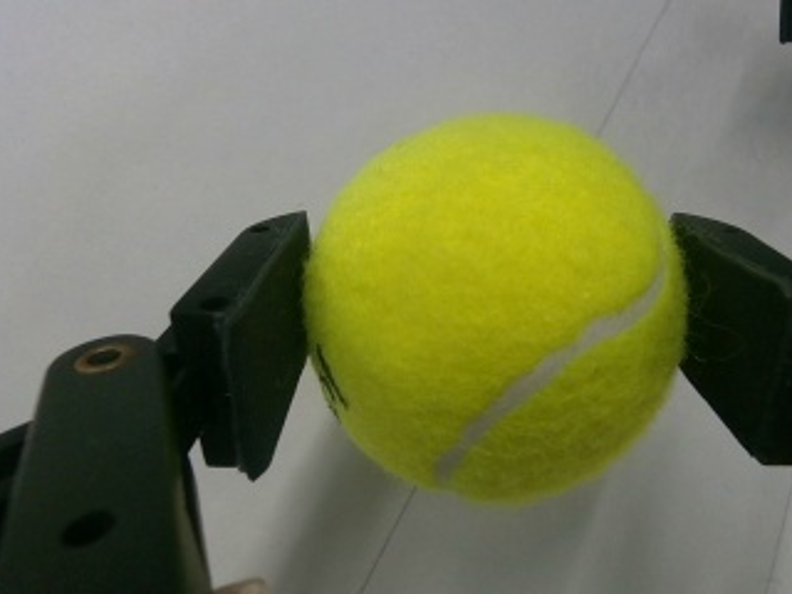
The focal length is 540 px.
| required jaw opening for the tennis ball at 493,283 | 6.4 centimeters |
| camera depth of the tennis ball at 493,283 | 7.7 centimeters |
